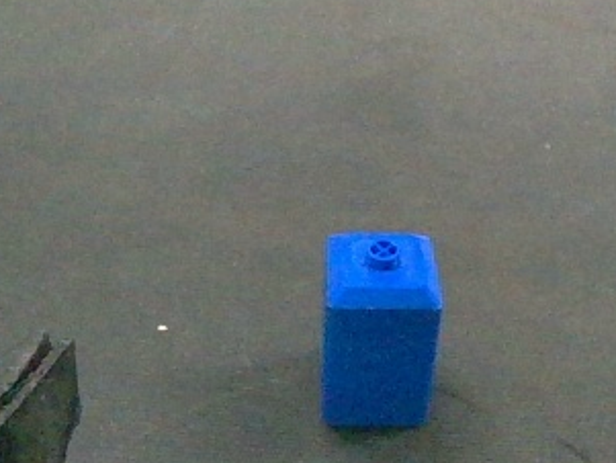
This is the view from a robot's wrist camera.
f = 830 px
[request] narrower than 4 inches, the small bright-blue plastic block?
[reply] yes
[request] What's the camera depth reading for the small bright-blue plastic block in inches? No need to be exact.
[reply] 13
